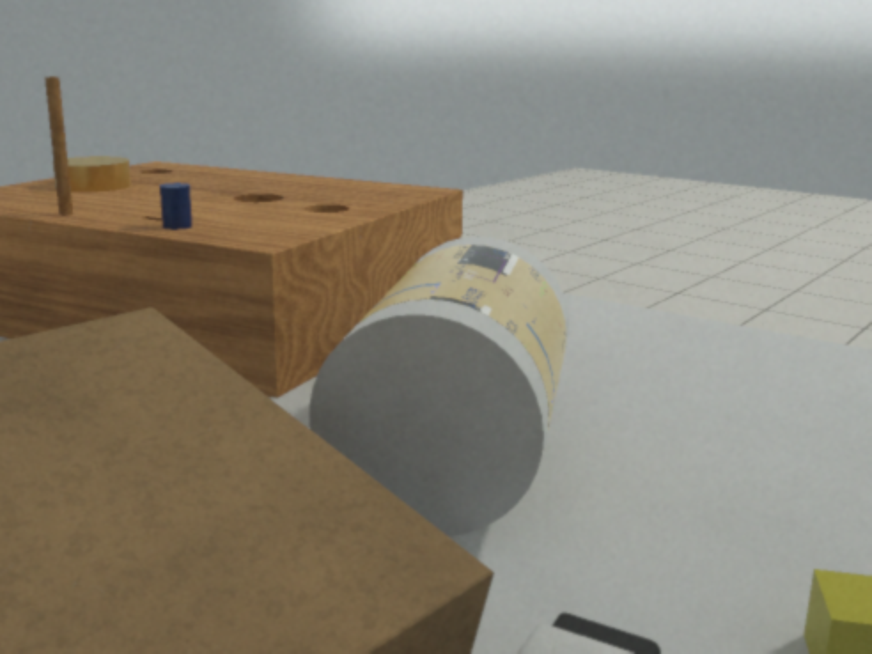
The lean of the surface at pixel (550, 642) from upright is 90 degrees.
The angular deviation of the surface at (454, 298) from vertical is 82 degrees.
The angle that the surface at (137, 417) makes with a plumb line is 77 degrees.
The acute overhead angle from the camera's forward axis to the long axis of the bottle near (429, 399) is 11 degrees.
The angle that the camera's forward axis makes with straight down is 72 degrees.
